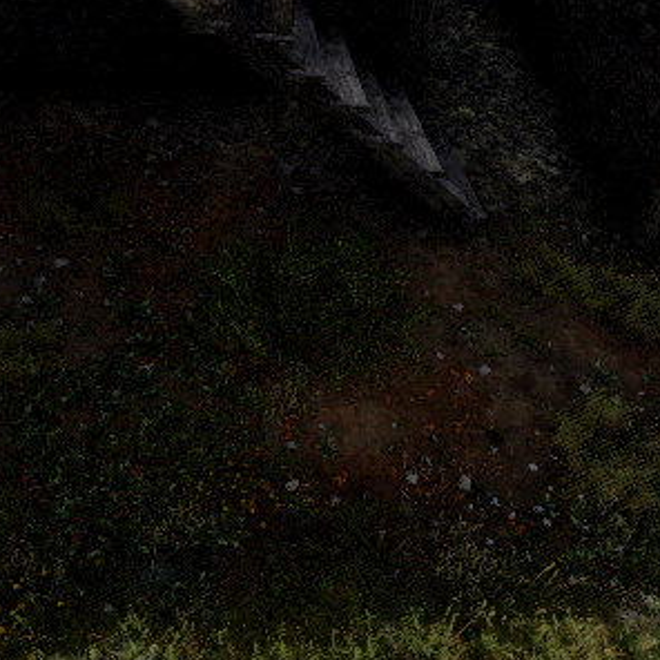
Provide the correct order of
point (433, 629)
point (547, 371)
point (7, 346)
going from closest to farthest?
point (433, 629) < point (7, 346) < point (547, 371)

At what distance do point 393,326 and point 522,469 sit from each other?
151 centimetres

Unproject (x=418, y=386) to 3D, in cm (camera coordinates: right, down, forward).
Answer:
(73, 42, 610)

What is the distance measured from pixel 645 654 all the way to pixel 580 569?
59 centimetres

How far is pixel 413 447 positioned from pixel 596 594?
59.6 inches

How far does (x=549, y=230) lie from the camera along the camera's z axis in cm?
782

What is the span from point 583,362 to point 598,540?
183cm

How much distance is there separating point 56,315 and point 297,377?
2096 millimetres

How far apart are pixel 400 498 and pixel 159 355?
2.16m

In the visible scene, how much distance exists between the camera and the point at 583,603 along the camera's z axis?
4979mm

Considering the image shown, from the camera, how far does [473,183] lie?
8122mm

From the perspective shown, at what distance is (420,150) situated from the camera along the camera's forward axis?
7349mm

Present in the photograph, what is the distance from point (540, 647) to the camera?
4622mm

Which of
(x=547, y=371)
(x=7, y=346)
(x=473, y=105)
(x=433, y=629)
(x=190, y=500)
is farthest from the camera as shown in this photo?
(x=473, y=105)

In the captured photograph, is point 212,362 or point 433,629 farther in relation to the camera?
point 212,362

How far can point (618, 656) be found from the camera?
4.56m

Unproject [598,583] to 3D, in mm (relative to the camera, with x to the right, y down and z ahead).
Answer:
(1761, 1607, 5060)

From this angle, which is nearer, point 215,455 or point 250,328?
point 215,455

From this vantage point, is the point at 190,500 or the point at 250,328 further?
the point at 250,328

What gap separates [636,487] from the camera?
5597mm

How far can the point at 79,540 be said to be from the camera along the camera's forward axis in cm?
468

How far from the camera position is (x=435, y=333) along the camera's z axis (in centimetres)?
659

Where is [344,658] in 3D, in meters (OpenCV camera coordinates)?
(0.08, 1.81, 4.41)
